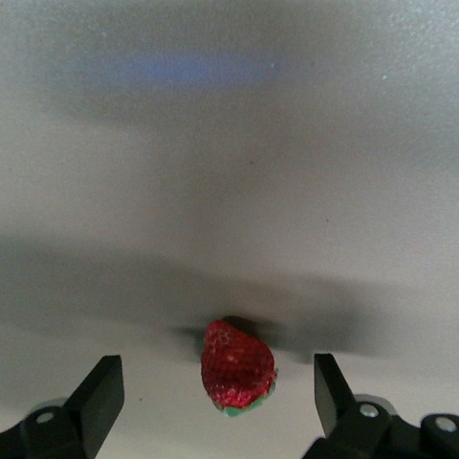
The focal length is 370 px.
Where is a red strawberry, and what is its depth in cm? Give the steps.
Position in the image: (237, 362)
Endpoints: (236, 329), (240, 408)
Apparent span = √((240 - 236)² + (408 - 329)²) = 79 px
Real span ≈ 3.1 cm
Depth = focal length × real span / apparent span = 370 × 3.1 / 79 = 14.5 cm
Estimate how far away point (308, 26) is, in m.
0.10
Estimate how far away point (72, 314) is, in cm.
17.0
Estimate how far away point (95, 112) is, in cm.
12.3
